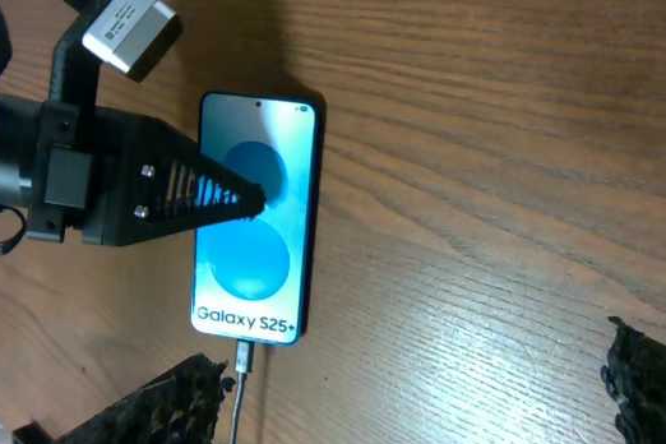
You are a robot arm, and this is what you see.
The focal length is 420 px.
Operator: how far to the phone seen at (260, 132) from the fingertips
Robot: 200 mm
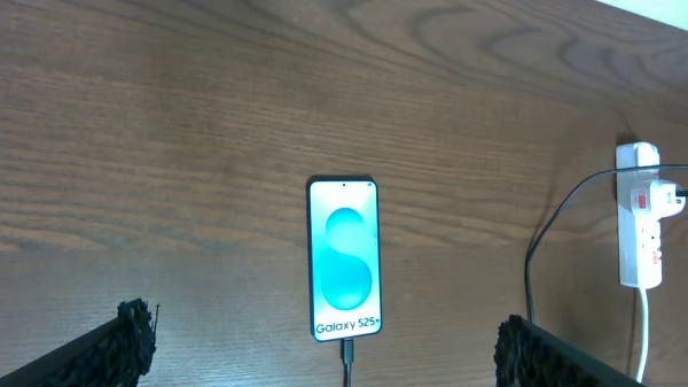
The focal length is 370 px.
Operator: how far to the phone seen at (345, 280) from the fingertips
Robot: 280 mm
